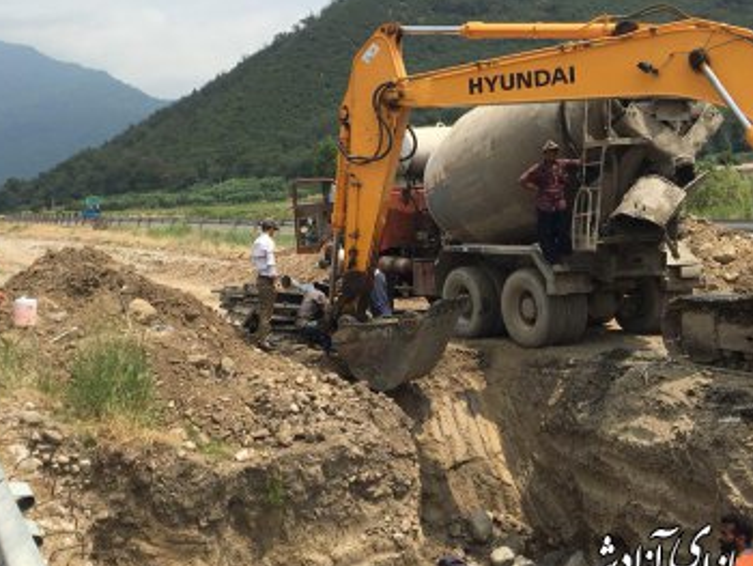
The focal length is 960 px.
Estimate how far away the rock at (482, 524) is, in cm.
1008.6
